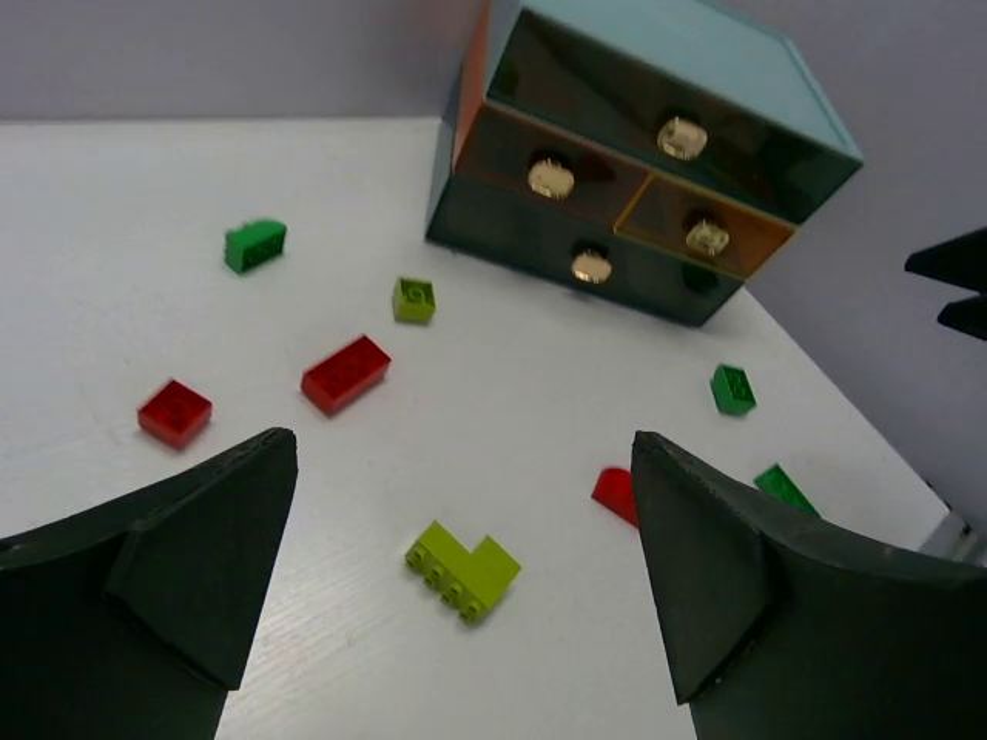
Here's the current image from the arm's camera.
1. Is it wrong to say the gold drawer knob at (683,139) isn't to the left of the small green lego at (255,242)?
No.
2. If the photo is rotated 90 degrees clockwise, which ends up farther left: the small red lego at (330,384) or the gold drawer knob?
The small red lego.
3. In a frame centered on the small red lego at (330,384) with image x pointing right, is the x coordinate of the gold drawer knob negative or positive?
Positive.
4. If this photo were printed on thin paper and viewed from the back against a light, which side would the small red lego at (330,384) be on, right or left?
Right.
